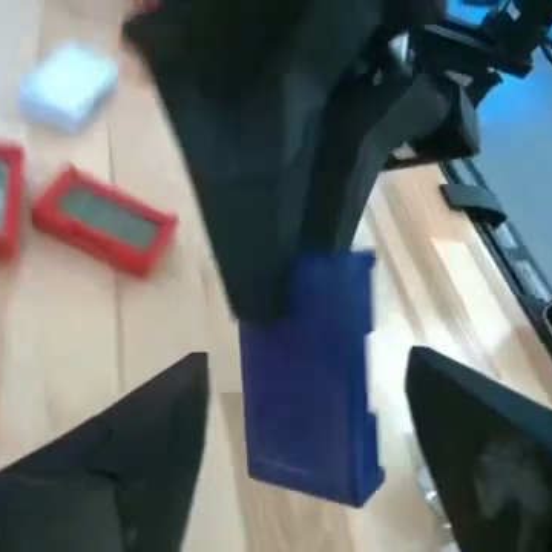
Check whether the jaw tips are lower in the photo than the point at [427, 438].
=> No.
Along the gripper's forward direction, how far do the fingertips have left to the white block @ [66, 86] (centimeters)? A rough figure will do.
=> 21 centimeters.
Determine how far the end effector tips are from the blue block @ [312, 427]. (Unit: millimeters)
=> 21 millimeters.
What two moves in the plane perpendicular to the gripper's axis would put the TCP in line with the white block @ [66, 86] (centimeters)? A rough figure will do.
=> Left 13 centimeters and up 6 centimeters.
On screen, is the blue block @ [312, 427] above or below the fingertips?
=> Below.
